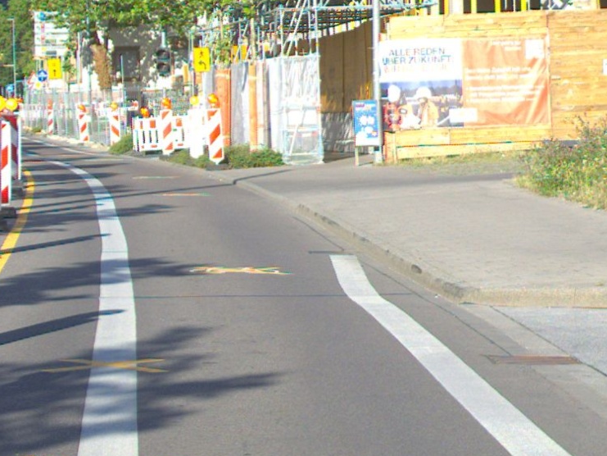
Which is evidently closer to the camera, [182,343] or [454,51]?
[182,343]

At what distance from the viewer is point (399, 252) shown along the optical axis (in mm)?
26477

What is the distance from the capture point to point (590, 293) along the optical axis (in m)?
19.8

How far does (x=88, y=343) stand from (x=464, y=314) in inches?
127

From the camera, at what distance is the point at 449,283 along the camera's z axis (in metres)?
22.5

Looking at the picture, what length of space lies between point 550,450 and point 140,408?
244 cm

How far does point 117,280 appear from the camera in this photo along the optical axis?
22.5 metres

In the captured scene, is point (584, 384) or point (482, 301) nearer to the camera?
point (584, 384)

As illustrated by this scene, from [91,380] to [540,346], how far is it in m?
3.40

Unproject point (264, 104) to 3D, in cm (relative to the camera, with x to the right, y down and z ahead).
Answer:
(-100, -318, 7277)

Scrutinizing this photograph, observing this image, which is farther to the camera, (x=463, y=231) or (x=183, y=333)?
(x=463, y=231)

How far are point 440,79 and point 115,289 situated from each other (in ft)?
107

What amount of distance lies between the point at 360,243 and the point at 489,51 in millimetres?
26151

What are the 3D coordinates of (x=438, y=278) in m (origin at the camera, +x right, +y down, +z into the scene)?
(1.11, 0.41, 23.06)

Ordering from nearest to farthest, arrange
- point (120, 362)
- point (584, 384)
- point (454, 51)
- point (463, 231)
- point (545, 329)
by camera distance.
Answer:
point (584, 384) → point (120, 362) → point (545, 329) → point (463, 231) → point (454, 51)

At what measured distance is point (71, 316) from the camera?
1891 cm

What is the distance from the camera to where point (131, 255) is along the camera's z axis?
1041 inches

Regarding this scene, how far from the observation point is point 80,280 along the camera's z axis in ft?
74.1

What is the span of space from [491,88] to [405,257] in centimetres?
2823

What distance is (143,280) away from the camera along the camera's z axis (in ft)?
74.5

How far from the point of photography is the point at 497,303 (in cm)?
1995

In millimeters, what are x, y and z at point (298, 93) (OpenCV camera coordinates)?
(-105, -2854, 60328)

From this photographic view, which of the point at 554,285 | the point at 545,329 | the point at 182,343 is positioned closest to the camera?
the point at 182,343
